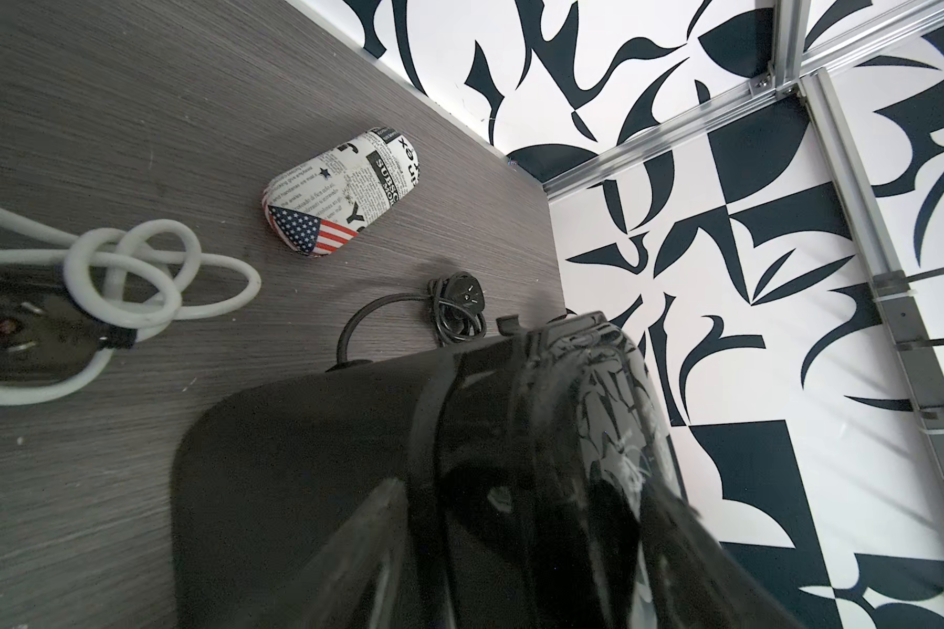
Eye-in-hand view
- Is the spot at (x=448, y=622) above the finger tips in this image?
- No
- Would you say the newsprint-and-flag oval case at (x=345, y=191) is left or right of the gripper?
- Left
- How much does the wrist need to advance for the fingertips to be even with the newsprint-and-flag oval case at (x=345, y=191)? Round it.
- Approximately 0.22m
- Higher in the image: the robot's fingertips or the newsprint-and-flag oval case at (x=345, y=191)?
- The newsprint-and-flag oval case at (x=345, y=191)
